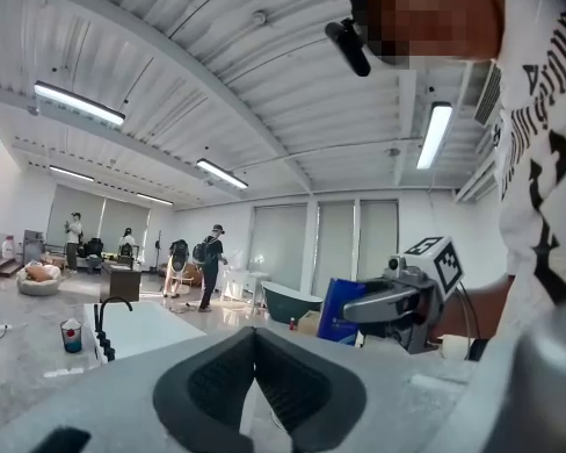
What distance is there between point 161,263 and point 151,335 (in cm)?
508.1

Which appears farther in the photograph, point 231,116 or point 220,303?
point 220,303

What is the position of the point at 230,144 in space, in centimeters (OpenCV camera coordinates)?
(-85.2, -140.5, 275.3)

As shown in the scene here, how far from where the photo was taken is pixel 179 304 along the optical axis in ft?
10.136

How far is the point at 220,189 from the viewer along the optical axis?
4291mm

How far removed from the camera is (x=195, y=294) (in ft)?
13.273

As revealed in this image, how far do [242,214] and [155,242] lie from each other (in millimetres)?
3178

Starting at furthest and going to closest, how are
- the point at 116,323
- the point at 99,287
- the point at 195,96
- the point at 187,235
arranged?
the point at 187,235, the point at 99,287, the point at 195,96, the point at 116,323

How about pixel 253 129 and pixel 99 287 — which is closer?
pixel 253 129

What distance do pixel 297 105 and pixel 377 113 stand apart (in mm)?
986

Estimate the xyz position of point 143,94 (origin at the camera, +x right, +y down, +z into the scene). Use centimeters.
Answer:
(-163.1, -171.0, 148.2)

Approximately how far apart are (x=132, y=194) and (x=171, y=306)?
414.1 cm

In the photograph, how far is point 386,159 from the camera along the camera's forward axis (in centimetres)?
283.8

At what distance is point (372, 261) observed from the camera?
3.555m

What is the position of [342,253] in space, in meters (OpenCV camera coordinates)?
(1.345, 0.592, 3.867)

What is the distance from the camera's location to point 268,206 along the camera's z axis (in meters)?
4.798

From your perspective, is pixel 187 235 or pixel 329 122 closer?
pixel 329 122

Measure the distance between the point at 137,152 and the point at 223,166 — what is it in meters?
1.711

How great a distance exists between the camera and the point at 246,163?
3.368 m

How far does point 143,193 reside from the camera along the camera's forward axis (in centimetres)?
462.1

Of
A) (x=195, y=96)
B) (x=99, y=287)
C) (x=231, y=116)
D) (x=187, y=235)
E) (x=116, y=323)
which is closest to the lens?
(x=116, y=323)

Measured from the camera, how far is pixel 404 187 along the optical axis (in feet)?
10.723

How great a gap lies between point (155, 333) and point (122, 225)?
18.761 ft
